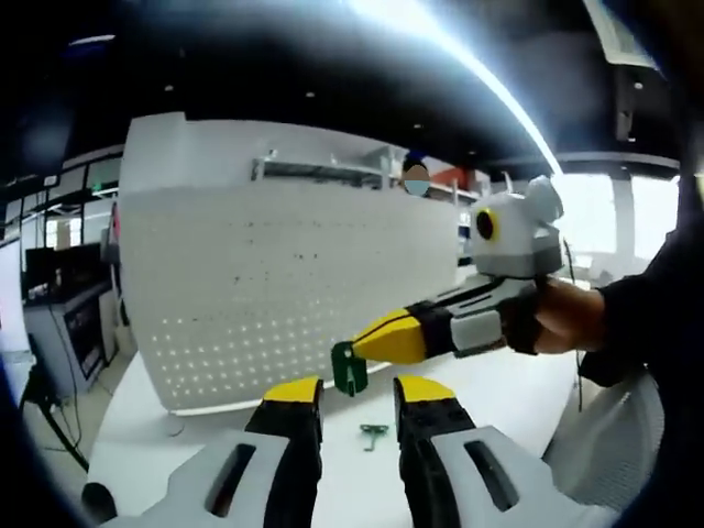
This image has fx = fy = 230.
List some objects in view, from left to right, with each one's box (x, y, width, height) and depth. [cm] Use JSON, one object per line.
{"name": "white pegboard", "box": [120, 180, 338, 230], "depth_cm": 31.0}
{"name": "metal shelf", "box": [252, 158, 133, 31], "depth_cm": 194.0}

